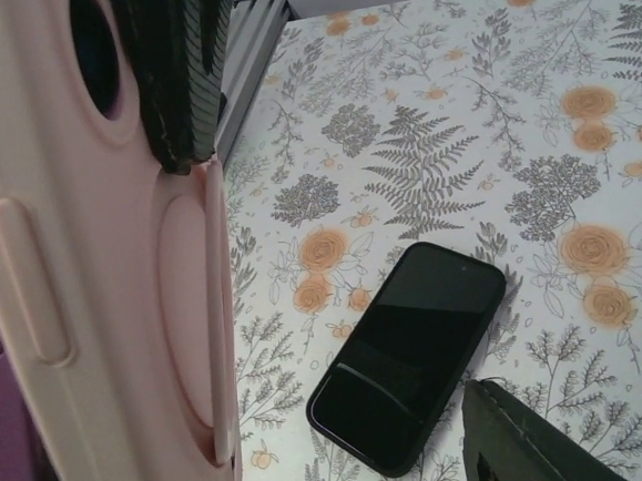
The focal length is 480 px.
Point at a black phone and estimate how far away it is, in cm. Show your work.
Position in the image: (410, 350)
Opposite edges: (350, 453), (457, 253)
Apparent size = sqrt((457 - 350)^2 + (453 - 253)^2) = 227 px
True size: about 15.1 cm
Depth = focal length * true size / apparent size = 480 * 15.1 / 227 = 31.9 cm
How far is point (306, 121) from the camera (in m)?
0.483
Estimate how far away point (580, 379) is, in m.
0.277
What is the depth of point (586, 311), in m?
0.298
